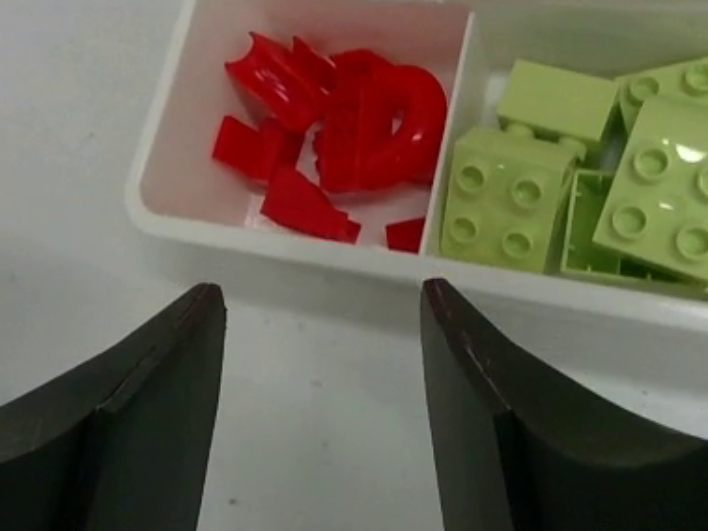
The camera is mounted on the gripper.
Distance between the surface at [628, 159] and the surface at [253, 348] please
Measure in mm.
~143 mm
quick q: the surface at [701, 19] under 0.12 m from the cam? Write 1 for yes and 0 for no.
0
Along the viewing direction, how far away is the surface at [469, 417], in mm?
~95 mm
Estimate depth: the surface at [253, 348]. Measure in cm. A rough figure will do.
~27 cm
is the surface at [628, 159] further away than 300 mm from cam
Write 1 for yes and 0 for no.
0
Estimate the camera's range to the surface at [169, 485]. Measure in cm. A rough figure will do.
~11 cm
